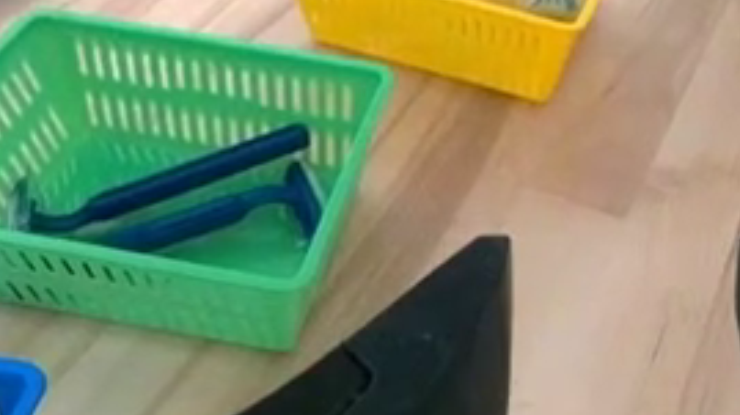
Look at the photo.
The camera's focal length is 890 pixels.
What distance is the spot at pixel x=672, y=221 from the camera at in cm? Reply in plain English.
Approximately 37.0 cm.
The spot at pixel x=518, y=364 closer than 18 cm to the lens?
No.
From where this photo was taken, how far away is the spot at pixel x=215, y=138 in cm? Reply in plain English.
It's roughly 39.5 cm from the lens.
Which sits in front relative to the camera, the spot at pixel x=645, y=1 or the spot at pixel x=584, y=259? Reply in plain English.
The spot at pixel x=584, y=259 is nearer.
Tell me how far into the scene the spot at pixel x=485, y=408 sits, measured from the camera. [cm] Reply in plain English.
Maybe 9.0 cm.
